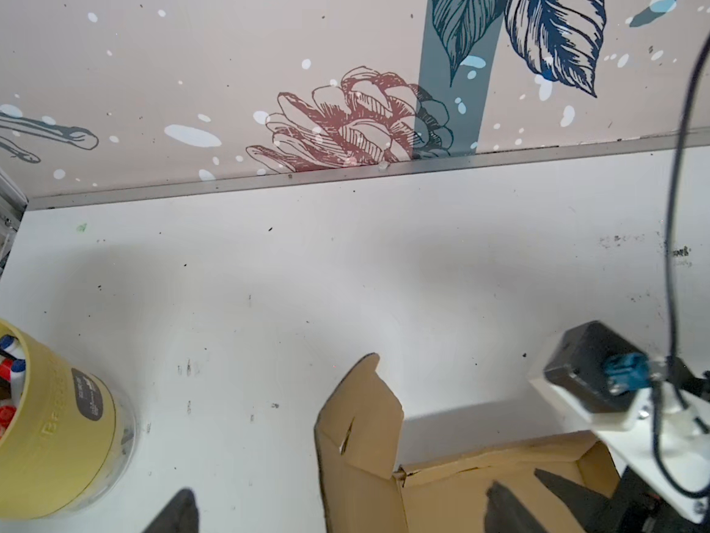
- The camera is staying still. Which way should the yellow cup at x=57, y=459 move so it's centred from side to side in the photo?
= right
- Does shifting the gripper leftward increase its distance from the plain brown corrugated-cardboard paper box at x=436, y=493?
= Yes.
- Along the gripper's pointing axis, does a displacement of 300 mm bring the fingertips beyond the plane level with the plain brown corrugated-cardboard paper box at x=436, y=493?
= Yes.
